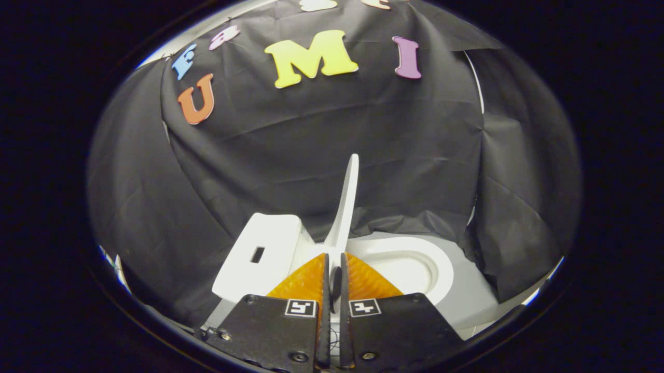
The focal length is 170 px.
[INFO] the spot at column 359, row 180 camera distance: 39.6 inches
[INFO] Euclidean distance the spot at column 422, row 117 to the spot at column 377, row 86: 12.1 inches
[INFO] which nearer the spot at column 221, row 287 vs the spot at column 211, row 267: the spot at column 221, row 287
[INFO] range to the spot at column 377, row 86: 24.9 inches
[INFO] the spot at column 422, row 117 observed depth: 28.6 inches
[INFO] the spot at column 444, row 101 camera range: 24.3 inches
